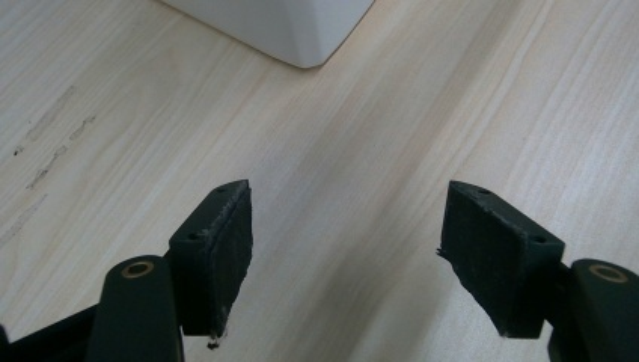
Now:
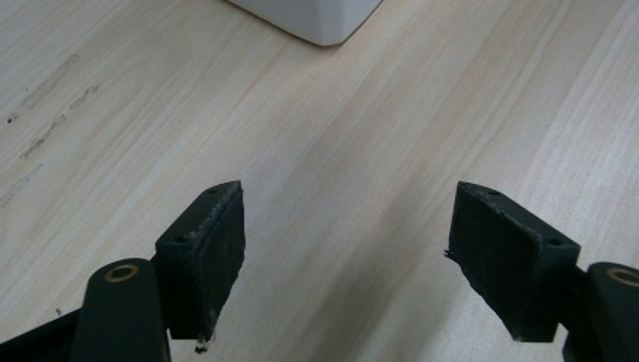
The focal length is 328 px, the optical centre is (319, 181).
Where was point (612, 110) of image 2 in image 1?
[589, 120]
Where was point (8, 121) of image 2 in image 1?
[14, 153]
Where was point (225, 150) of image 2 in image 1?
[214, 174]
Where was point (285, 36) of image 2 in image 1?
[269, 59]
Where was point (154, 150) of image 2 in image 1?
[149, 176]
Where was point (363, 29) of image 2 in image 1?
[344, 48]
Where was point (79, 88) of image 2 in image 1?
[77, 118]
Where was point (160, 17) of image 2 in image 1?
[150, 45]
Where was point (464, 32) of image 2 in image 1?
[443, 46]
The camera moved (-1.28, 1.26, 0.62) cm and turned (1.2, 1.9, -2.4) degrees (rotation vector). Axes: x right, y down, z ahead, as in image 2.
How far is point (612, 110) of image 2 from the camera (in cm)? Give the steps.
Match in image 1: (589, 120)
Lens distortion: small
With the camera's turn undone = (589, 120) rotated by (-1.2, -1.9, 2.4) degrees = (572, 139)
Shift in x = 572 − 612 = -40 px
Pixels from centre = 572 − 319 = 253 px
Depth = (focal length × move right − pixels from centre × move ahead) / shift = (328 × (-1.28) − 253 × 0.62) / (-40) = (-419.84 − 156.86) / (-40) = -576.7 / (-40) = 14.4 cm
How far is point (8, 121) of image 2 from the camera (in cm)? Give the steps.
Match in image 1: (14, 153)
Lens distortion: small
With the camera's turn undone = (14, 153) rotated by (-1.2, -1.9, 2.4) degrees = (-5, 146)
Shift in y = 146 − 121 = 25 px
Pixels from centre = 146 − 181 = -35 px
Depth = (focal length × move down − pixels from centre × move ahead) / shift = (328 × 1.26 − (-35) × 0.62) / 25 = (413.28 − (-21.7)) / 25 = 434.98 / 25 = 17.4 cm
